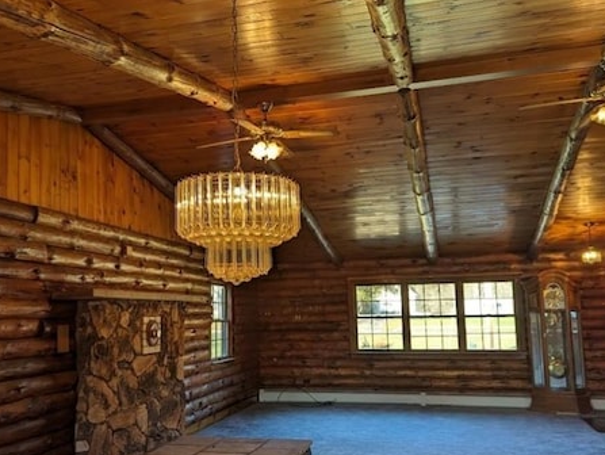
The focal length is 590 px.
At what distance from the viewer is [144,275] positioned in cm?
714

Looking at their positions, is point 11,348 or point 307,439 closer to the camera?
point 11,348

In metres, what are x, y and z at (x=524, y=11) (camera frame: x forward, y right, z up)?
(4.41, 1.60, 1.56)

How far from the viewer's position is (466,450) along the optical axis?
6818 mm

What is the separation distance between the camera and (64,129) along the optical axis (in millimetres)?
5815

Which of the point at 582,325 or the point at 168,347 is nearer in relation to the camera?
the point at 168,347

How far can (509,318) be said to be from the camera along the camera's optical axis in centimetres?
1048

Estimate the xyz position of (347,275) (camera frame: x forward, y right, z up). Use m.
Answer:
(11.06, 0.84, -0.91)

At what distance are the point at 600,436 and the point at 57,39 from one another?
24.8ft

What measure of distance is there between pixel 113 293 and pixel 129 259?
1.41m

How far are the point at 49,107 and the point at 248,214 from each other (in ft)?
9.72

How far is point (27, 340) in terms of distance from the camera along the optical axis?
16.3 ft

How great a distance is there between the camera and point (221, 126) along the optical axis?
21.3ft

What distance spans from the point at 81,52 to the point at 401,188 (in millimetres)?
4963

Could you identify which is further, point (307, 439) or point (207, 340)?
point (207, 340)

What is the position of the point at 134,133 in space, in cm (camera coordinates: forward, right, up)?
(658, -189, 105)

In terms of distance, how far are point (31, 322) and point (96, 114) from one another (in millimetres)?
2154

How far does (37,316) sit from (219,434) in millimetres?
3695

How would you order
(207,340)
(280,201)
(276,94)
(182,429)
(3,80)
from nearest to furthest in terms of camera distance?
1. (280,201)
2. (3,80)
3. (276,94)
4. (182,429)
5. (207,340)

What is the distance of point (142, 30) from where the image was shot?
420cm

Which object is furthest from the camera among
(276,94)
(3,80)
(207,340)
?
(207,340)

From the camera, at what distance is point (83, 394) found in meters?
5.21

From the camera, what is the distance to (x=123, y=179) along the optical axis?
686 cm
